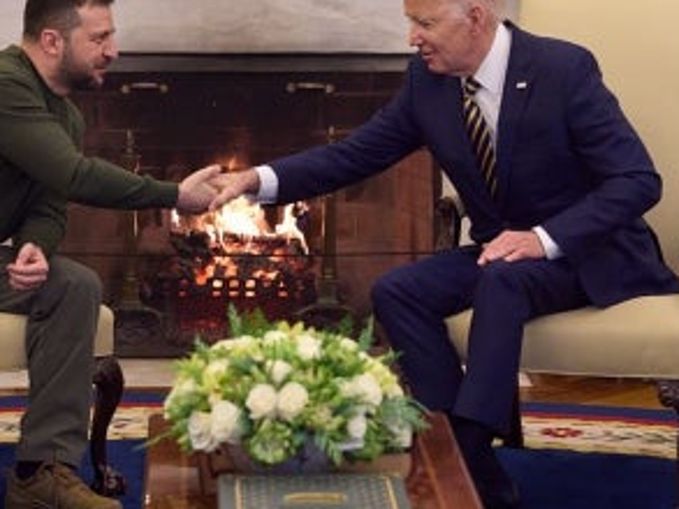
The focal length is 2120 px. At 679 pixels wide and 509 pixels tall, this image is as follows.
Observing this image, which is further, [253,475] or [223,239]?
[223,239]

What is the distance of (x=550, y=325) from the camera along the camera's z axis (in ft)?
14.5

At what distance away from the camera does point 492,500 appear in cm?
446

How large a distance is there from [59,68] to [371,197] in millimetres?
1828

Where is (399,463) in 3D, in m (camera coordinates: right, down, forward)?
(0.10, 0.33, 3.38)

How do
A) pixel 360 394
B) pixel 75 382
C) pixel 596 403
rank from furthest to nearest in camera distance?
pixel 596 403, pixel 75 382, pixel 360 394

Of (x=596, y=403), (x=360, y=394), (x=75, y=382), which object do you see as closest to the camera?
(x=360, y=394)

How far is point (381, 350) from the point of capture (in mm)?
4950

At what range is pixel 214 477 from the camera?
10.8ft

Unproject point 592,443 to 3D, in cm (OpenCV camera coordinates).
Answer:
(61, 46, 516)

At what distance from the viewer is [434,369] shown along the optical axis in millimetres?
4478

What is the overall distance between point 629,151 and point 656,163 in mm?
389

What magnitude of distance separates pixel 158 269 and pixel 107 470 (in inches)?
61.6

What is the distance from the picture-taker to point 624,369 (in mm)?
4416

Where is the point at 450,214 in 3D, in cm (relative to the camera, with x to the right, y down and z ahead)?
(26, -9, 490)

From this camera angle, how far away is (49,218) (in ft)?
15.3

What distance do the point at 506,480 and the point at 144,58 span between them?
7.42ft

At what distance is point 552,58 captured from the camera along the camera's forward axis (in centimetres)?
457

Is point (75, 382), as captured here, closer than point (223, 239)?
Yes

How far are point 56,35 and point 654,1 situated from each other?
55.1 inches

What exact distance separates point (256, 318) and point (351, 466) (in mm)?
274

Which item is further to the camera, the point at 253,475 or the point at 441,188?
the point at 441,188

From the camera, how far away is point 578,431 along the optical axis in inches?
208
